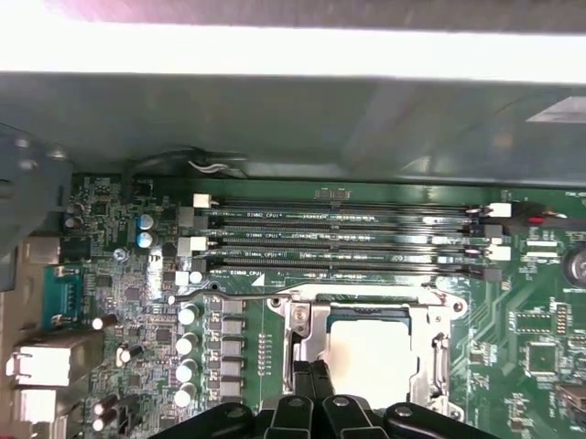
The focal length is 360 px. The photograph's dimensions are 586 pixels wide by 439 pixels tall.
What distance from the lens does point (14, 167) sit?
125mm

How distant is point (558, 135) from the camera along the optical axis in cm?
10.2

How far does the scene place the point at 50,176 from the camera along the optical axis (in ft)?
0.470

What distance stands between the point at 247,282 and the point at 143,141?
9.0 centimetres

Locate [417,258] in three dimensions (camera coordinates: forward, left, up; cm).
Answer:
(18.7, -6.4, -1.8)

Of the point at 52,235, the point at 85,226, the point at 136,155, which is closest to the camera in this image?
the point at 136,155

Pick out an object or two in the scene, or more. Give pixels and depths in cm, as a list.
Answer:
- capacitors [188, 344]: 18.0 cm
- thin locking lever [240, 296]: 16.8 cm
- green board [539, 311]: 18.8 cm

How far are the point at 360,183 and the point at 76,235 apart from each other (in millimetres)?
149

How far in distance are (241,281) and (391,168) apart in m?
0.093

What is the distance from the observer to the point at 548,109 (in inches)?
3.26

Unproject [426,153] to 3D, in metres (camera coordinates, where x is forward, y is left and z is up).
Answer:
(0.130, -0.048, 0.025)

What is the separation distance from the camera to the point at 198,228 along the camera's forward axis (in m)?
0.171

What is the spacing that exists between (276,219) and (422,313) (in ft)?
0.287

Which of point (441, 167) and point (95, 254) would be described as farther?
point (95, 254)

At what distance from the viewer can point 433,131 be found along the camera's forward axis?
0.103 m

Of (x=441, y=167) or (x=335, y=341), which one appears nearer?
(x=441, y=167)

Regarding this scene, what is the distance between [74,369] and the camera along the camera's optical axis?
0.539 feet

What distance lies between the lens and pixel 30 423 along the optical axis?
16.7 centimetres
